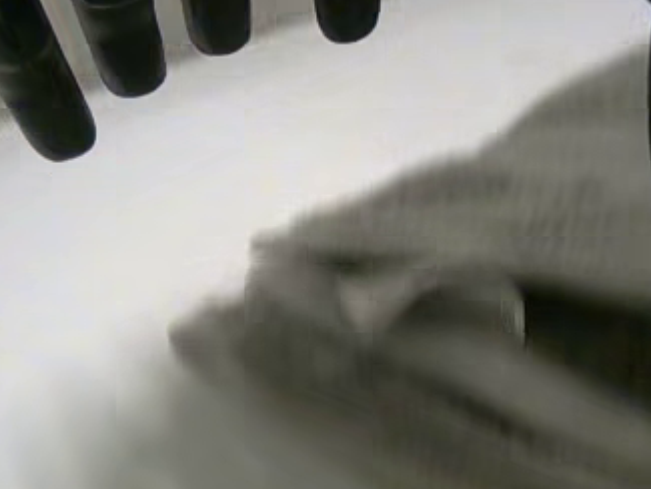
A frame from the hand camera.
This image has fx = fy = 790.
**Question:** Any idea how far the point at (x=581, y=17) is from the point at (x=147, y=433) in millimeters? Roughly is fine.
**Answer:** Around 513 mm.

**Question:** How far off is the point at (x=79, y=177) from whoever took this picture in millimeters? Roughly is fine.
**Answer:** Around 551 mm.

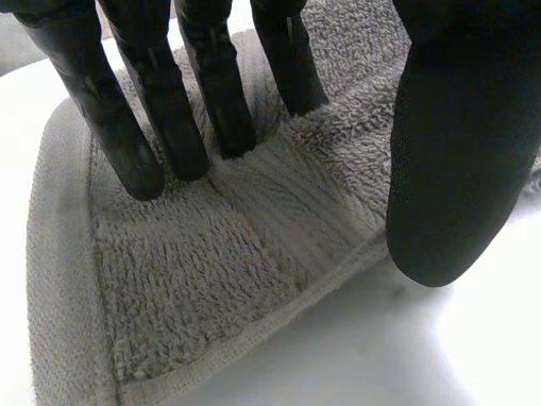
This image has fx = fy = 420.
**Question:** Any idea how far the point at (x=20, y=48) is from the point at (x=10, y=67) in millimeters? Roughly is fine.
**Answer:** Around 31 mm.

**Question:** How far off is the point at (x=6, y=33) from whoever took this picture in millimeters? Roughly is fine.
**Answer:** Around 576 mm.

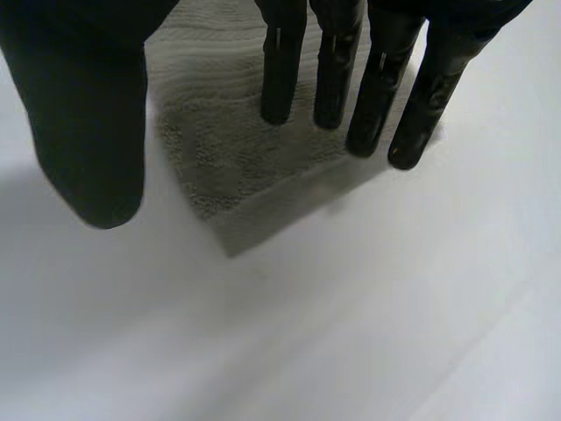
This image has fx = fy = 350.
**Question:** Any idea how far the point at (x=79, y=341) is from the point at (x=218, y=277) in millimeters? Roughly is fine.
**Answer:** Around 68 mm.

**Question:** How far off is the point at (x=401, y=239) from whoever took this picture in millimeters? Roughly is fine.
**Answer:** Around 230 mm.

